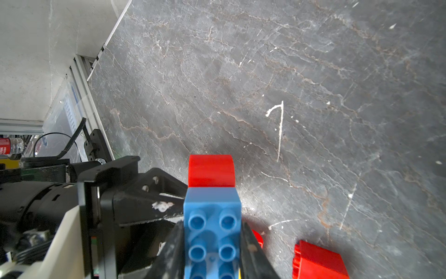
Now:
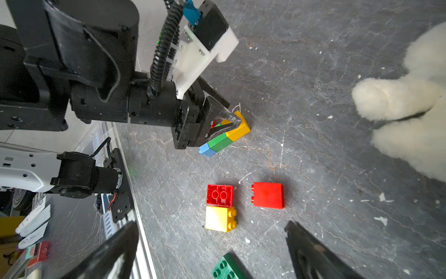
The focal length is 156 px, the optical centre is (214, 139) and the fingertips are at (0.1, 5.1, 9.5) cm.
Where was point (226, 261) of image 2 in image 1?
out of view
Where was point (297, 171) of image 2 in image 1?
[369, 243]
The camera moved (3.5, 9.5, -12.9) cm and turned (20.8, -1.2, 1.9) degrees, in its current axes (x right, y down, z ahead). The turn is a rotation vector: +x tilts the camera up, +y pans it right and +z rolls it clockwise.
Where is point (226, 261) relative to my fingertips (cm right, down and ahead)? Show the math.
Same point in image 1: out of view, so can't triangulate
Depth ~ 23.5 cm
Right of the camera ~ 1.8 cm
Down from the camera ~ 17.1 cm
From the fingertips = (right, down, depth) - fingertips = (1.8, 17.1, 23.5) - (0.1, 5.1, 9.5) = (1.7, 12.0, 14.0) cm
If I closed now, would that point be between the fingertips? no
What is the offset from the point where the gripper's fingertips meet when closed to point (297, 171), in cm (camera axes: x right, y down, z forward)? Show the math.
Same point in image 1: (369, 243)
Lens distortion: small
Without the rotation = (369, 243) rotated by (-20.8, 1.2, -1.9) degrees = (451, 354)
Shift in y = 354 - 171 = 183 px
Pixels from centre = 354 - 139 = 215 px
Depth = (focal length * move down - pixels from centre * move ahead) / shift = (156 * 9.5 - 215 * (-12.9)) / 183 = (1482 - (-2773.5)) / 183 = 4255.5 / 183 = 23.3 cm
Right of the camera ~ 12.4 cm
Down from the camera ~ 4.3 cm
From the fingertips = (right, down, depth) - fingertips = (12.4, 4.3, 23.3) - (0.1, 5.1, 9.5) = (12.3, -0.8, 13.8) cm
If I closed now, would that point be between the fingertips? no
